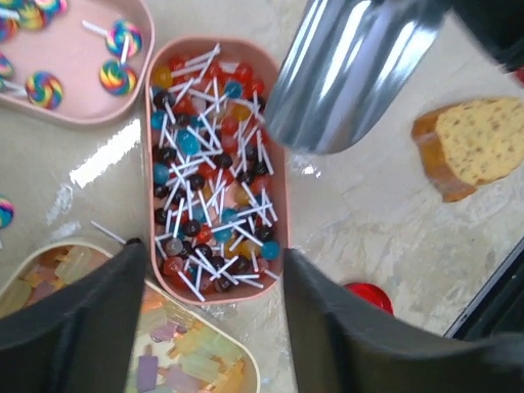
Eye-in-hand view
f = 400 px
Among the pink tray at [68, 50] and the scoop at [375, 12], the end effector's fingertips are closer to the scoop.
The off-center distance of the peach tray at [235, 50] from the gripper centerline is 10 mm to the right.
